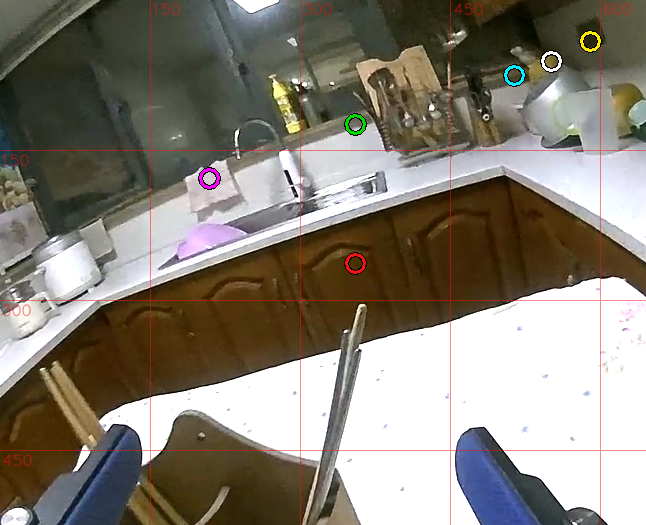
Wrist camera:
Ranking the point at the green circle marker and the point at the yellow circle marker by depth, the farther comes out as the point at the green circle marker.
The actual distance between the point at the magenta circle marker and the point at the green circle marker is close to 0.64 m.
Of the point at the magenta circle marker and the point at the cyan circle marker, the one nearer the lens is the point at the cyan circle marker.
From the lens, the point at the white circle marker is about 1.29 m away.
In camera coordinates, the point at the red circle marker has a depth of 1.27 m.
